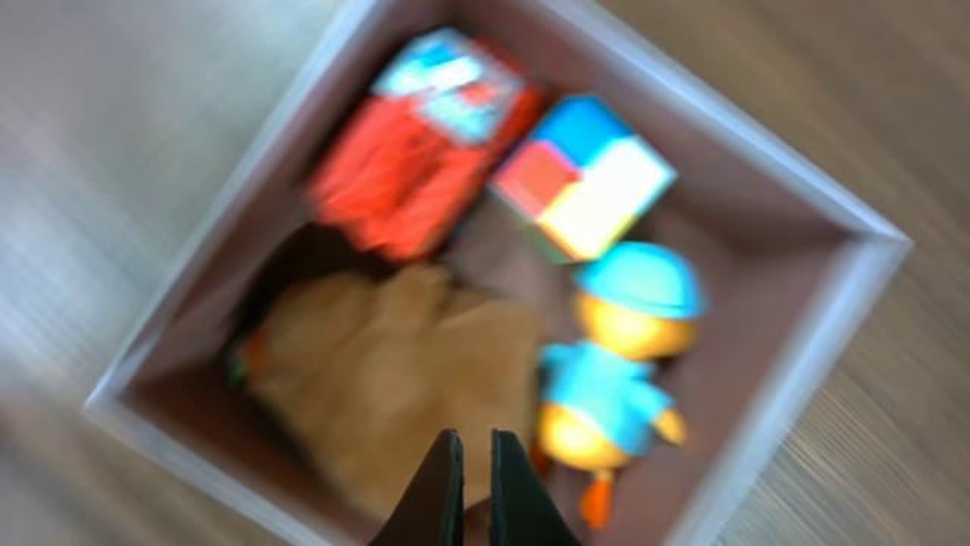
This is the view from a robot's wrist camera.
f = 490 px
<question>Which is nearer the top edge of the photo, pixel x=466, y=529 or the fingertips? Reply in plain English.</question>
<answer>The fingertips are nearer the top of the photo than pixel x=466, y=529.</answer>
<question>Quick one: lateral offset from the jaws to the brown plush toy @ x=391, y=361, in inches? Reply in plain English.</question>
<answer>The side-to-side move that centers the gripper on the brown plush toy @ x=391, y=361 is 1.5 inches left.</answer>
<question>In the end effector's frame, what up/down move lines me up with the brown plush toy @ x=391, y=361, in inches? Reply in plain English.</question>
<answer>The gripper's vertical error to the brown plush toy @ x=391, y=361, expressed in its own frame, is 2.1 inches down.</answer>
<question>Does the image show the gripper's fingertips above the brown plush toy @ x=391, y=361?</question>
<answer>No.</answer>
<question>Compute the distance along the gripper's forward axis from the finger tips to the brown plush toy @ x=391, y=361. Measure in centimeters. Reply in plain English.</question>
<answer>The forward offset of the brown plush toy @ x=391, y=361 from the gripper's fingertips along the tool axis is 10.7 centimeters.</answer>
